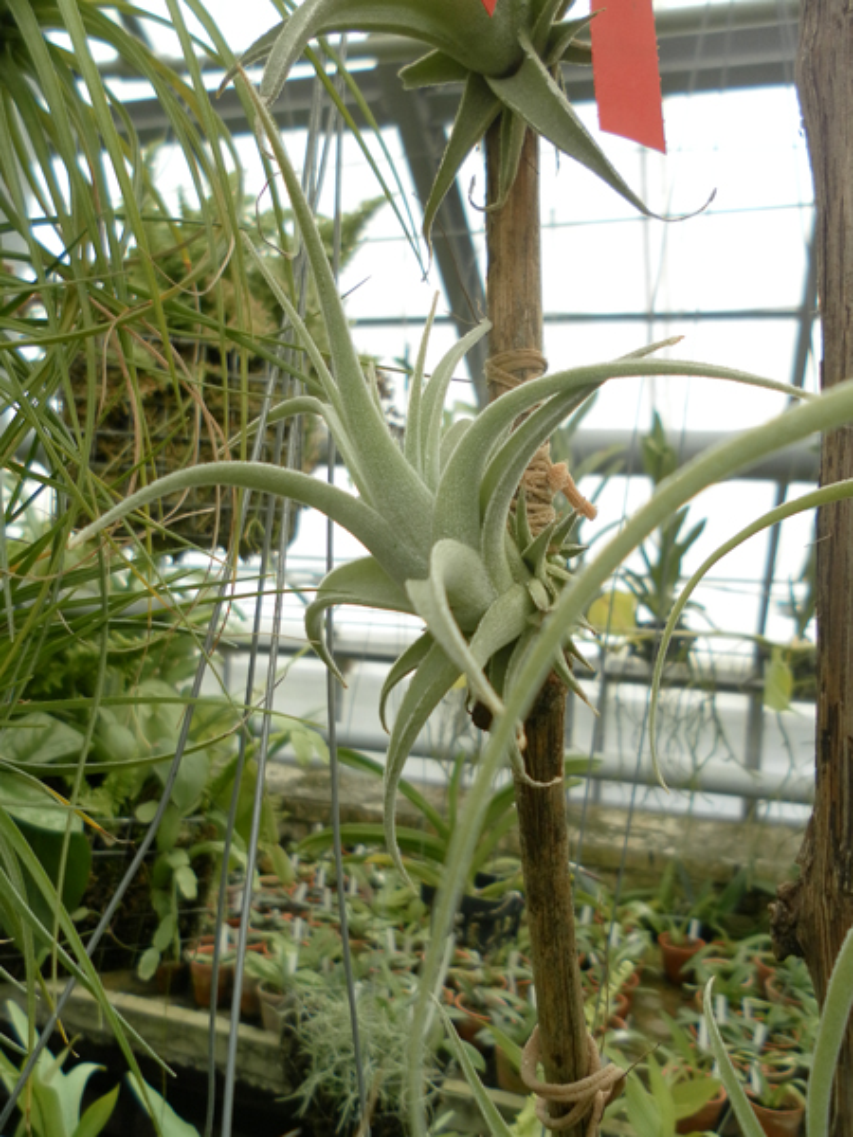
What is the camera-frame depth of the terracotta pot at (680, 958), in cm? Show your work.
Opposite edges: (668, 931), (668, 981)
Actual size across the view ~ 10.2 cm
Apparent size = 981 - 931 = 50 px
Focal length ~ 920 px
Depth = focal length * actual size / apparent size = 920 * 10.2 / 50 = 187.7 cm
